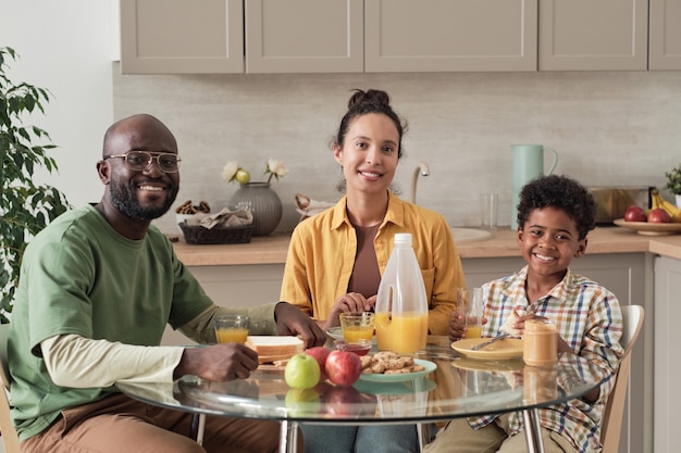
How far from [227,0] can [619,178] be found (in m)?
1.88

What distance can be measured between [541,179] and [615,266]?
3.75ft

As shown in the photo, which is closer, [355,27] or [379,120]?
[379,120]

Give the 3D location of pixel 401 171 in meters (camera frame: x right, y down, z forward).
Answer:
(0.26, -0.23, 4.23)

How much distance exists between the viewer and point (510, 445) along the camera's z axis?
2.37m

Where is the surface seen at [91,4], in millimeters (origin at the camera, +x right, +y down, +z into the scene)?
(-997, -890, 4012)

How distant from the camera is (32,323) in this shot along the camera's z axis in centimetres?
208

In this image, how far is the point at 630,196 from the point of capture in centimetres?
418

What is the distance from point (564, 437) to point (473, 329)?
1.12 feet

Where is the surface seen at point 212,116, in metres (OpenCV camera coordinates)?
(-0.53, -0.46, 4.14)

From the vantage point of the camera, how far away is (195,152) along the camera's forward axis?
163 inches

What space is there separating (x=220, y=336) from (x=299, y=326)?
225mm

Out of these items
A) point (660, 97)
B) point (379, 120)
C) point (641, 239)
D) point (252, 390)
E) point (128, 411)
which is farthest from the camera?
point (660, 97)

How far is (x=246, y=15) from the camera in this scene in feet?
12.2

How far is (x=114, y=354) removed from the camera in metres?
2.01

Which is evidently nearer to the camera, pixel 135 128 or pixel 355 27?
pixel 135 128

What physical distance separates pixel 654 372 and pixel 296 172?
1.63 metres

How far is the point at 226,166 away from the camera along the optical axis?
157 inches

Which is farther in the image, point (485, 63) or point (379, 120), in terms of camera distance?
point (485, 63)

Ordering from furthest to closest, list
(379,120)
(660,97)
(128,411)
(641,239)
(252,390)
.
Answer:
(660,97) → (641,239) → (379,120) → (128,411) → (252,390)

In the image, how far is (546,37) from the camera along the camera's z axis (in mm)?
3891

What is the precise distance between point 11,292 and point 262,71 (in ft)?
4.07

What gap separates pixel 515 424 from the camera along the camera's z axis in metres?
2.46
